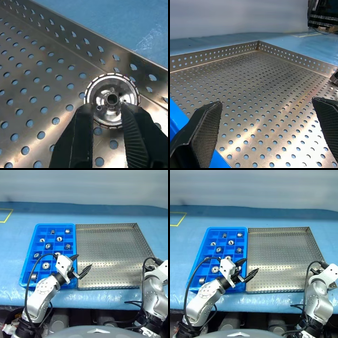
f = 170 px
**Would you say the flanged roller seen at x=112, y=100 is behind the point at x=60, y=62, depth-wise, from the camera's view?**
No.

**Less than 40 mm between the lens and the point at x=140, y=121?**
No.

**Depth to the point at x=102, y=156, please. [mm]**
128 mm.

**How far does the camera sit from the point at x=66, y=83, in mm?**
168 mm.

**Could you work out the distance between the point at x=52, y=108 and the flanged roller seen at x=112, y=100, in mm?**
58 mm.

**Distance of the point at x=52, y=108 from the lens, in mm?**
155 mm.

